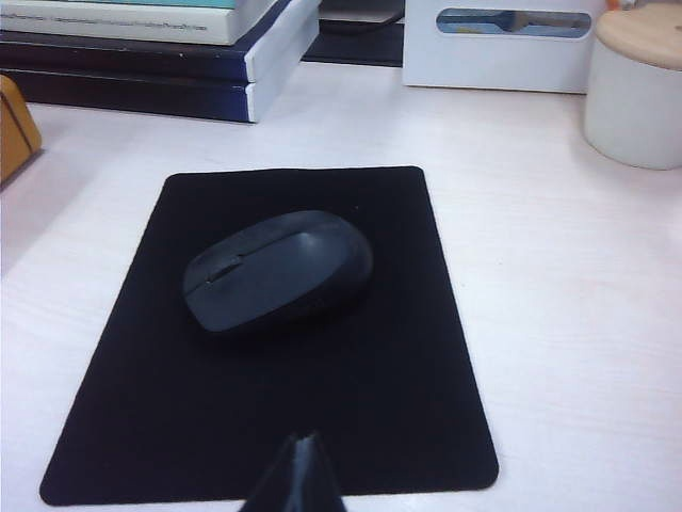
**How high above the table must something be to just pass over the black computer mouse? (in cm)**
approx. 3.8 cm

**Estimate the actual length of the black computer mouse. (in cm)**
approx. 9.8 cm

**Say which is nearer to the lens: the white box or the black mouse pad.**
the black mouse pad

